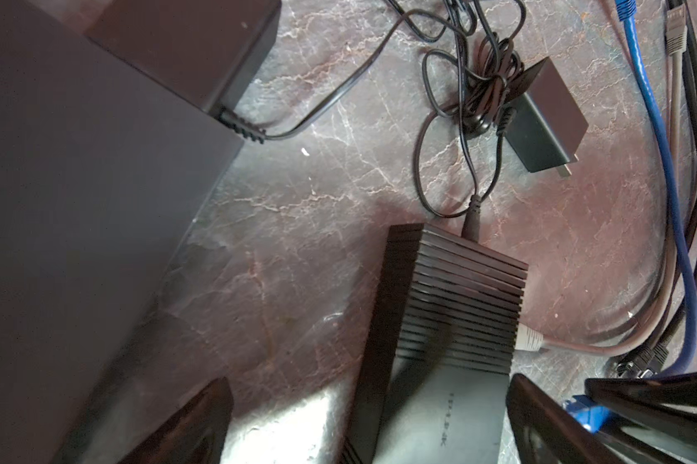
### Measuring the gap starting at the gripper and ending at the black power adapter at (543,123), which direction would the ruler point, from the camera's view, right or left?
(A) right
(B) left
(A)

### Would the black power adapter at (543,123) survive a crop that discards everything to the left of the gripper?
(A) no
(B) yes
(B)

